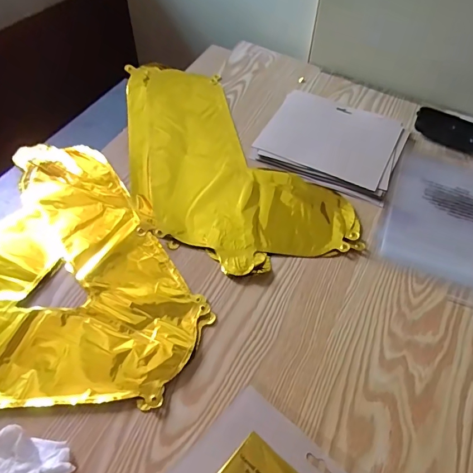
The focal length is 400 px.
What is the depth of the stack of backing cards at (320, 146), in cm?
61.6
